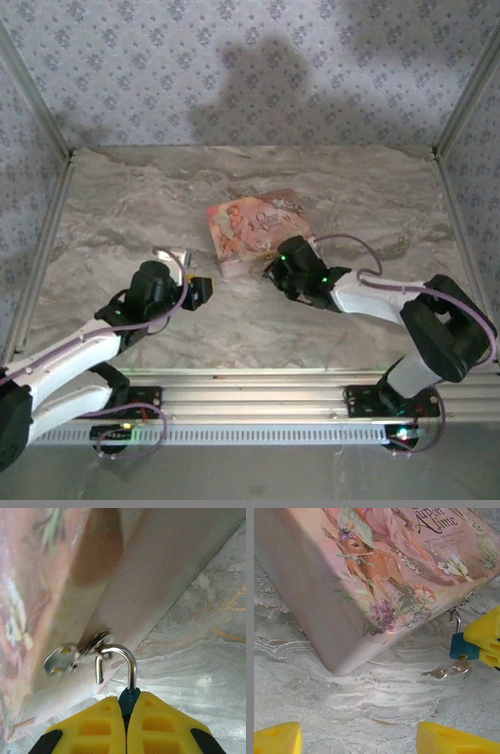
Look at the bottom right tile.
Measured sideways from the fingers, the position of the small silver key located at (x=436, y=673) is 3.4 in right.
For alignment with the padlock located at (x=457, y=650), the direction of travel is right.
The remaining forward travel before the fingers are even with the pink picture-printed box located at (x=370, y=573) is 3.5 in.
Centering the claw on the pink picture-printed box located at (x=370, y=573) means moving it 0.3 in right and 2.0 in up.
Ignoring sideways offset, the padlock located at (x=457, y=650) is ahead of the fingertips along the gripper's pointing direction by 4.7 in.
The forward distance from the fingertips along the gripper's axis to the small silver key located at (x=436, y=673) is 5.9 in.
